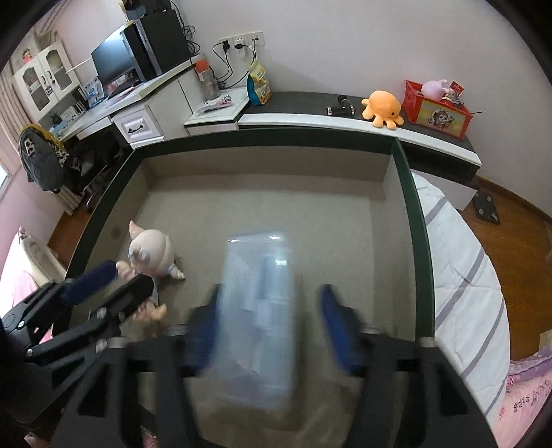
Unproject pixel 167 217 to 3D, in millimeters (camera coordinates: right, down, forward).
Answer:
(-110, -20, 204)

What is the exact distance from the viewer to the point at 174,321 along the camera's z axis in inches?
5.83

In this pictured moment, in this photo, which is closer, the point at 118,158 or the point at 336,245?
the point at 336,245

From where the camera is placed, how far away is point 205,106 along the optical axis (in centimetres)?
93.5

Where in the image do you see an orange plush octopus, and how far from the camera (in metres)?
[382, 107], 0.658 metres

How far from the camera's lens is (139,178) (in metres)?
0.214

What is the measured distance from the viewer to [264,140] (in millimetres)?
176

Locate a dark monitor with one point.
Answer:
(112, 62)

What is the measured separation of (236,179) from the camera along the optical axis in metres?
0.210

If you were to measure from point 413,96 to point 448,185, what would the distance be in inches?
17.33

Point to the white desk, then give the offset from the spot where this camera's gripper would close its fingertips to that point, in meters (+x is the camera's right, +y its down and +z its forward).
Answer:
[137, 96], offset (-0.560, -0.618, 0.480)

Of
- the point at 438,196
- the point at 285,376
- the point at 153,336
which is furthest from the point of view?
the point at 438,196

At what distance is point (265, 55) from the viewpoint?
0.808 m

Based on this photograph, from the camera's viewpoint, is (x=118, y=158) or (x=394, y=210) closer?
(x=394, y=210)

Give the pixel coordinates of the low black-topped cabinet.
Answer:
(296,103)

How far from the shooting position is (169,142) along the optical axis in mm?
193

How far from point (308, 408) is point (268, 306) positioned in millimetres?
89

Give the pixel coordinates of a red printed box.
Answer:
[437,114]

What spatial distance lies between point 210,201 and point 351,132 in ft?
0.477

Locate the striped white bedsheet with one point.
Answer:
(462, 275)

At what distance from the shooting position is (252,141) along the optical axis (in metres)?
0.178

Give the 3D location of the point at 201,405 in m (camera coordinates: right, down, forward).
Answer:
(-0.052, 0.123, 0.112)

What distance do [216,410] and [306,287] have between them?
0.115 m
